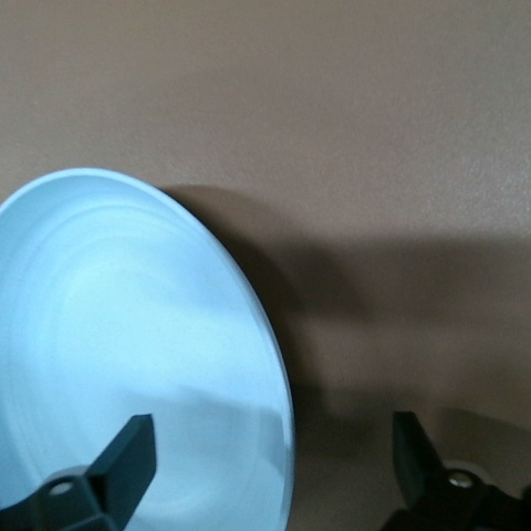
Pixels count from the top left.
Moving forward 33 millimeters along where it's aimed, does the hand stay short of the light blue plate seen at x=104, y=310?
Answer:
yes
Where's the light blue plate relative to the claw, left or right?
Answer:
For the light blue plate, it's left.
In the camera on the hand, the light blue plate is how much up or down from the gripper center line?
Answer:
You need 33 millimeters up.
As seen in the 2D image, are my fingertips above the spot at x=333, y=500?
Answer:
Yes.
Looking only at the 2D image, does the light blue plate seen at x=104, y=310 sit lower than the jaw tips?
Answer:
No.
